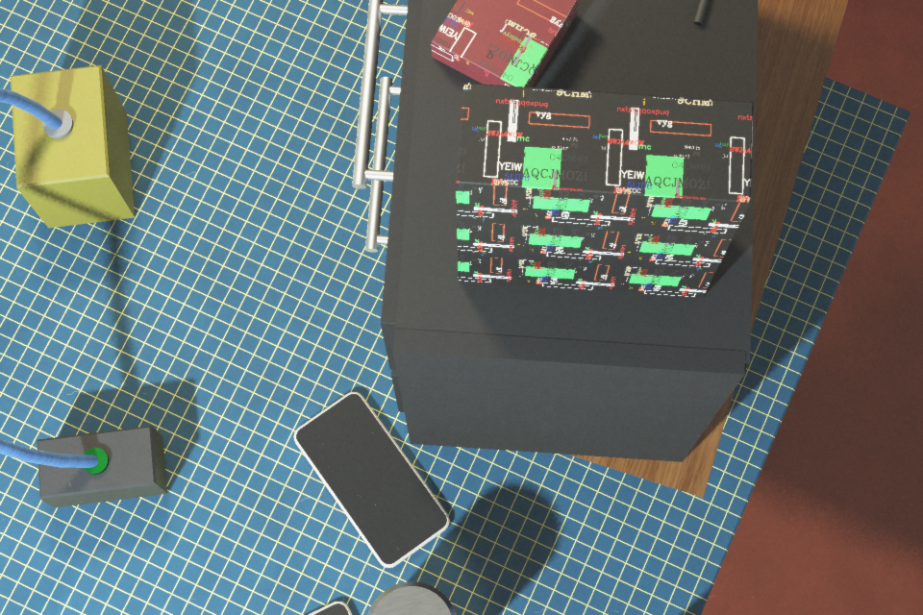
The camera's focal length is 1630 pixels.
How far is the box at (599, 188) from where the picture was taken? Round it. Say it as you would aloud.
Ninety-three centimetres.
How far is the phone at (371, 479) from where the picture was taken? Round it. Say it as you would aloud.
One hundred forty-two centimetres.
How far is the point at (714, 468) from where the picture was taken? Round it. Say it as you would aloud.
One hundred forty-three centimetres.
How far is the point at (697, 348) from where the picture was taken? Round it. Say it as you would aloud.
One hundred eleven centimetres.
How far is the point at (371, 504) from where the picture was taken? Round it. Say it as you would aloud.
One hundred forty-two centimetres.
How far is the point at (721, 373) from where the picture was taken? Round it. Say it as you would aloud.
One hundred eleven centimetres.
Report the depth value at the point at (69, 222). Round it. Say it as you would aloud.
One hundred forty-eight centimetres.
